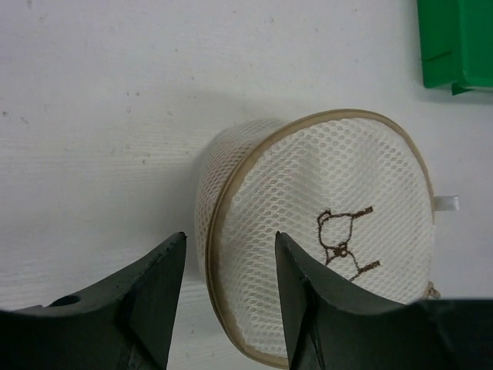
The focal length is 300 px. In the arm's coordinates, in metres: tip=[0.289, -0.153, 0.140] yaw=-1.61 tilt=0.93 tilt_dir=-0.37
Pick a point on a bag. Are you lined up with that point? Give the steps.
Bag: pixel (323, 193)
Spot straight below the gripper: (229, 235)
Offset right in the image: about 0.054 m
Offset up in the image: about 0.021 m
Image right, in the arm's axes = (cos(yaw), sin(yaw)) = (cos(-1.61), sin(-1.61)) = (-0.039, -0.999)
Image up, in the arm's axes = (-sin(yaw), cos(yaw)) = (0.999, -0.039)
Move = offset right * image right + offset up * image up = 0.054 * (-0.039, -0.999) + 0.021 * (0.999, -0.039) = (0.019, -0.055) m
New position = tip + move = (0.289, -0.153) + (0.019, -0.055) = (0.308, -0.208) m
Distance to move = sqrt(0.019^2 + (-0.055)^2) = 0.058 m
Lined up (within 0.02 m)? 0.058 >= 0.02, so no
